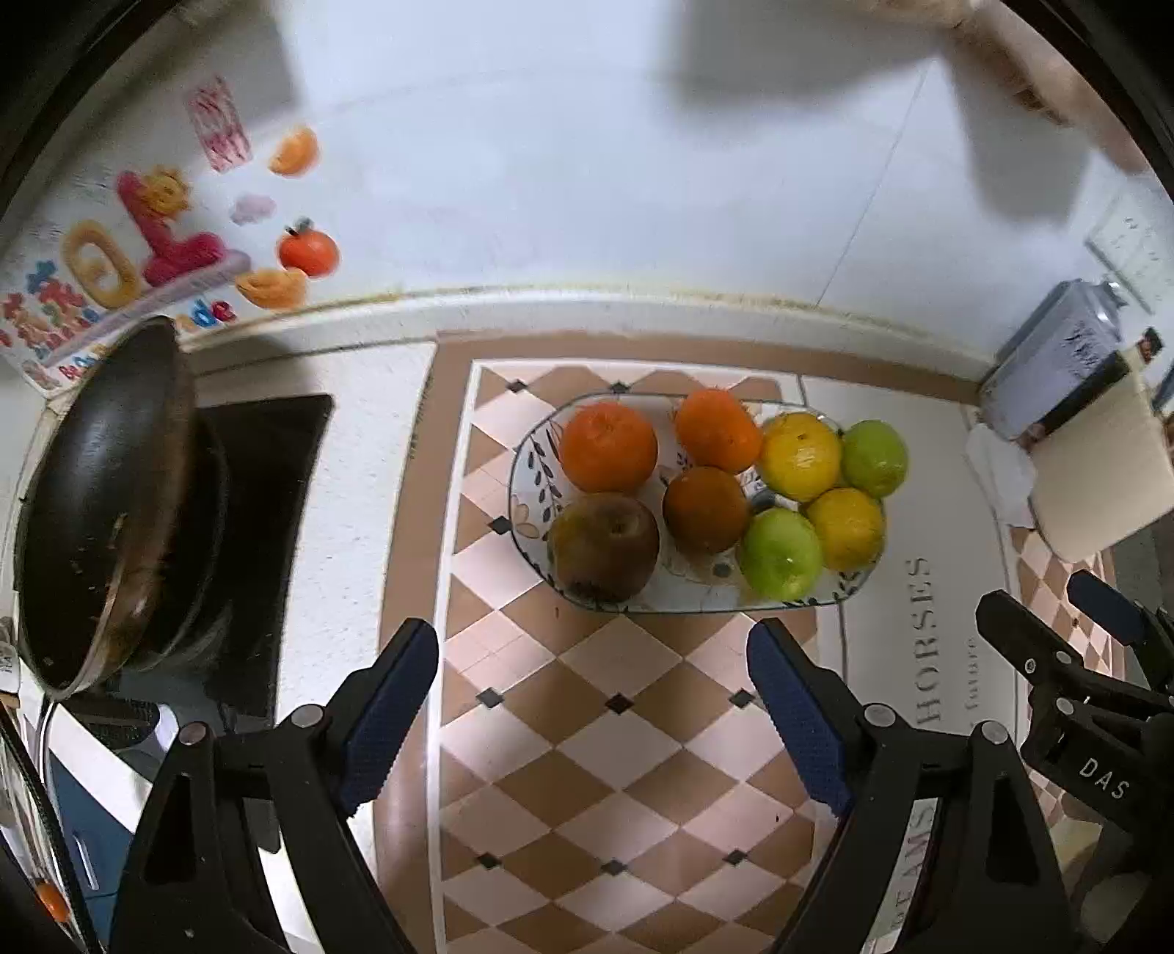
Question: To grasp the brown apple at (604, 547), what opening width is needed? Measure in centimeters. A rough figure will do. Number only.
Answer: 6

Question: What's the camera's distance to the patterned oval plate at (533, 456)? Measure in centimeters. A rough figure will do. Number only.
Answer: 31

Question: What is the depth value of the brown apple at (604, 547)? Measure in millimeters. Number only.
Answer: 241

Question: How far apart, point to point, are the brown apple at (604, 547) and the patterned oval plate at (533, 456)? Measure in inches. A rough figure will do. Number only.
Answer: 4

